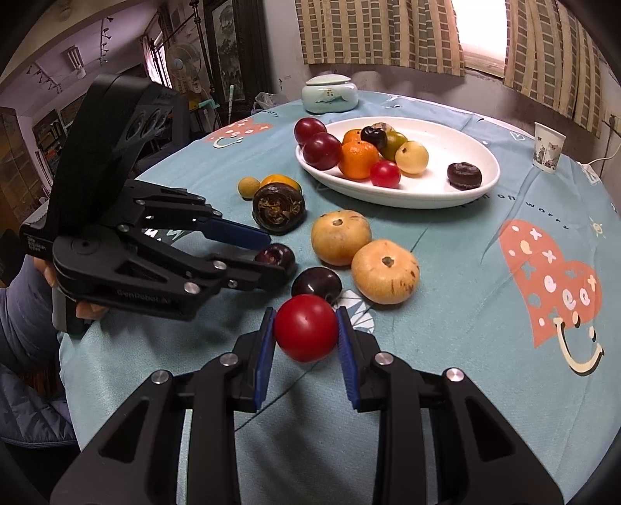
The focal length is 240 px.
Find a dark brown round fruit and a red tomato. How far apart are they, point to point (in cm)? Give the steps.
Dark brown round fruit: pixel (279, 207), depth ≈ 19.9 cm
Red tomato: pixel (305, 323), depth ≈ 10.1 cm
Gap in the image plane ≈ 7.3 cm
Depth gap = 19.9 − 10.1 = 9.8 cm
Distance = √(gap in the image plane² + depth gap²) = √(7.3² + 9.8²) = 12.2 cm
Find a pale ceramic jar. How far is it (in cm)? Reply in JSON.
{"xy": [333, 91], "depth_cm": 43.4}
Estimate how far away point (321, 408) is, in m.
0.11
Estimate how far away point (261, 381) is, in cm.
7.1
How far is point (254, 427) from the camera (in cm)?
10.5
